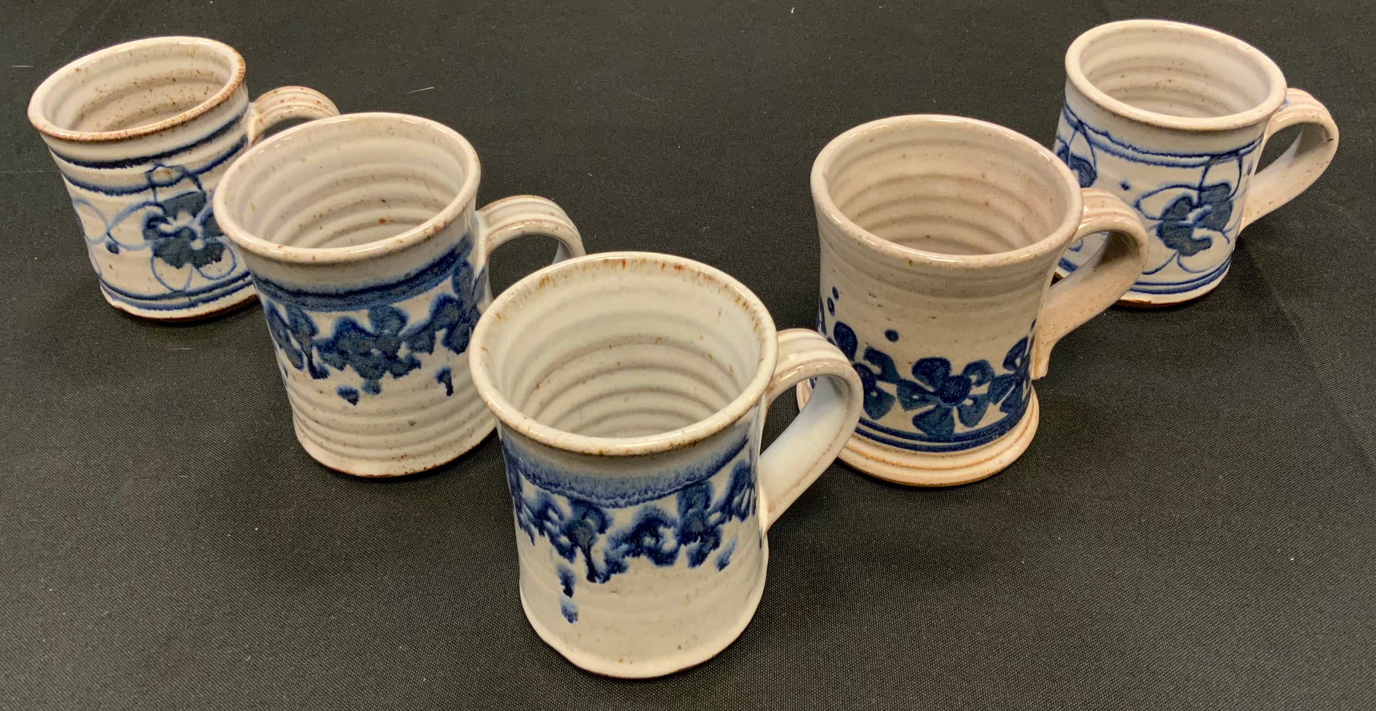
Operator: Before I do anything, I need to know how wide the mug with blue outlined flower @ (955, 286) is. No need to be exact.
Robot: That'd be about 10 cm.
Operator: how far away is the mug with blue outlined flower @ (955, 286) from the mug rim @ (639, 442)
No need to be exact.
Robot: They're about 12 cm apart.
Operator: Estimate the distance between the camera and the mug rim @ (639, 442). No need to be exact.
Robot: Depth: 45 cm.
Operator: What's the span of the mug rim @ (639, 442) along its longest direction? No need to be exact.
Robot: Around 8 cm long.
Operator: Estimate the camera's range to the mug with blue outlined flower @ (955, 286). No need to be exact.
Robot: 52 cm.
